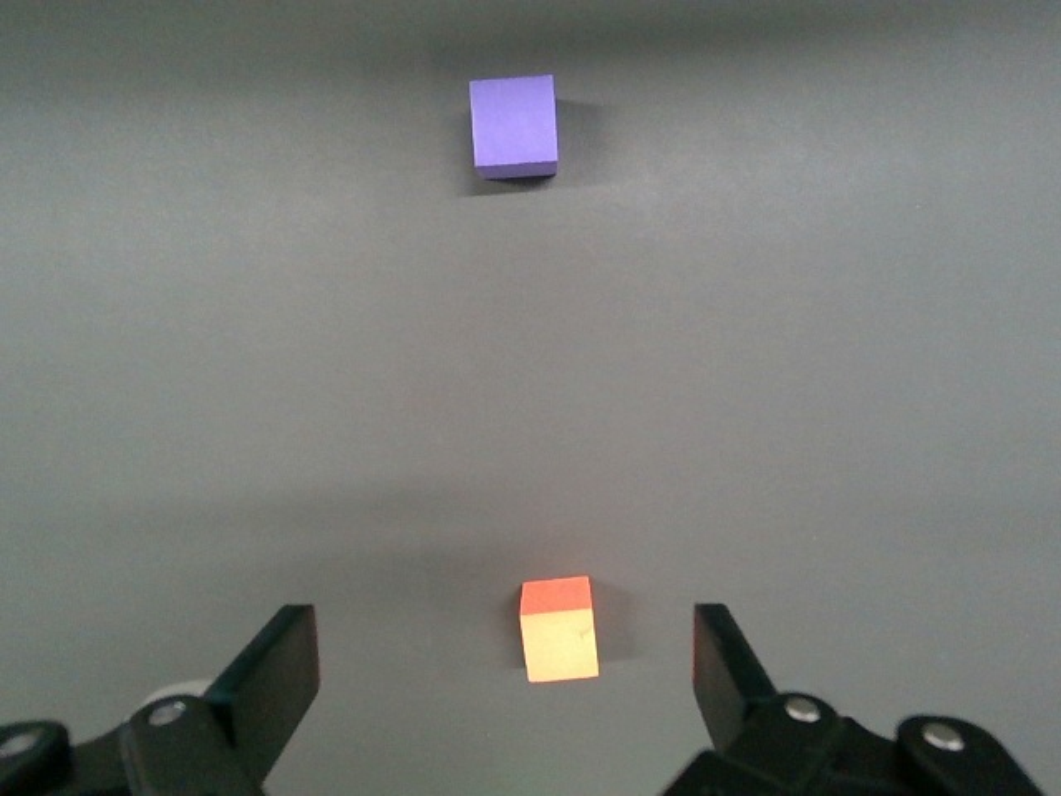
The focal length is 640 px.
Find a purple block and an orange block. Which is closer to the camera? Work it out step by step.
Purple block: at (511, 125), depth ≈ 46.7 cm
Orange block: at (559, 629), depth ≈ 53.0 cm
Comparison: 46.7 < 53.0
Closer to the camera: purple block
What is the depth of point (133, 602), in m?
0.602
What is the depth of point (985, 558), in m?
0.572
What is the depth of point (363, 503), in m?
0.579
